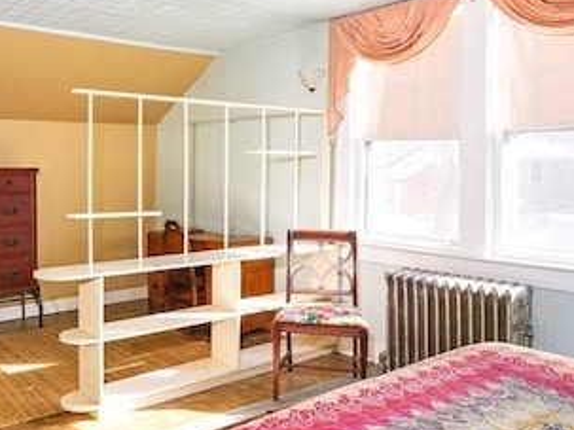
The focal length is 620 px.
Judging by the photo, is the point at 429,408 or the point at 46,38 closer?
the point at 429,408

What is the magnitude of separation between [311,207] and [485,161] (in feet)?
4.42

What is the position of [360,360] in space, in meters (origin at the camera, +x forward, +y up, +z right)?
(3.56, -0.82, 0.40)

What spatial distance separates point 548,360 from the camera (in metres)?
2.13

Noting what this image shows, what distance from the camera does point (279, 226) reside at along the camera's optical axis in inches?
194

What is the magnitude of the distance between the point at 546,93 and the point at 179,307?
3149mm

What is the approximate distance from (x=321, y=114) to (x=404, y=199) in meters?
0.84

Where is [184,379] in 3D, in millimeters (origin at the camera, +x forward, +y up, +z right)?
(3630, -984, -616)

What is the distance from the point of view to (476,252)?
3754 mm

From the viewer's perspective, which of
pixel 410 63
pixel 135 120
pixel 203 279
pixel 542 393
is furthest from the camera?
pixel 135 120

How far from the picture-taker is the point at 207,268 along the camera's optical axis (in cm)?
472

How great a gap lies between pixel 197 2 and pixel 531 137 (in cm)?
213

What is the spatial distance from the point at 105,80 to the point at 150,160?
4.31 feet

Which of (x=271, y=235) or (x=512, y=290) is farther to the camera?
(x=271, y=235)

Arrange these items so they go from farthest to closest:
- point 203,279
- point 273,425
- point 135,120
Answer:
point 135,120 > point 203,279 > point 273,425

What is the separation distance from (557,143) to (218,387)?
7.66 ft

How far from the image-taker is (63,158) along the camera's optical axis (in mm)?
5661

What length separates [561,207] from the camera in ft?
11.6

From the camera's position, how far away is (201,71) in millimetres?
5651

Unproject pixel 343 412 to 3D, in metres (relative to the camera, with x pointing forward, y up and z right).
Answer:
(1.60, -0.50, 0.14)

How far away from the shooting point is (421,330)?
3727 mm

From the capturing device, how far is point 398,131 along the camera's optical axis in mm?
4156

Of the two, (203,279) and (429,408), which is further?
(203,279)
